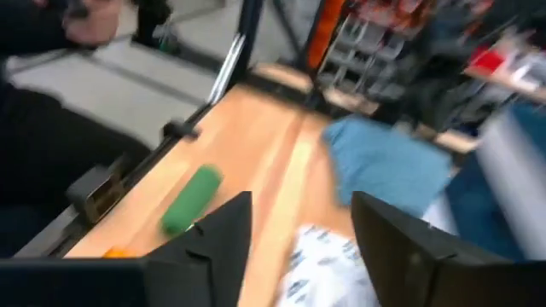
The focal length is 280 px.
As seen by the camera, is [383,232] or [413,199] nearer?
[383,232]

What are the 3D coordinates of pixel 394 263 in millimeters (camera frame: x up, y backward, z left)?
(-29, -73, -32)

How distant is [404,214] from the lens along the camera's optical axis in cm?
8.0

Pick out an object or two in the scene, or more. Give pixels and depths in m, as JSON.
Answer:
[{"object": "packet", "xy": [328, 261], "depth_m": 0.305}, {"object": "green bar", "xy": [192, 198], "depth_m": 0.339}]

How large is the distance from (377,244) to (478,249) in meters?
0.03

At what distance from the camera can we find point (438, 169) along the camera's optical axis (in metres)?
0.50

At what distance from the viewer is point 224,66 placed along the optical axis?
1.879 feet

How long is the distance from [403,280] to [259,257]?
0.29 m

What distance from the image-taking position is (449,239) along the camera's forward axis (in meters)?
0.07

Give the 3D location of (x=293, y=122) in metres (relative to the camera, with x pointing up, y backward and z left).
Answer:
(0.068, -0.588, -0.041)

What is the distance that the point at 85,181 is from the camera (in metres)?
0.29

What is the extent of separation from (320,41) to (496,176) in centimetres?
224.1

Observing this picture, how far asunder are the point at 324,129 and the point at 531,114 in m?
0.40

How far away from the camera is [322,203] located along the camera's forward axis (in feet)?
1.43

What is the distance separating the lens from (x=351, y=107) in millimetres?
659

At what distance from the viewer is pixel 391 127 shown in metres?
0.59

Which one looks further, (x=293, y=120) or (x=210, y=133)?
(x=293, y=120)

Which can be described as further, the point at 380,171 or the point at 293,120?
the point at 293,120
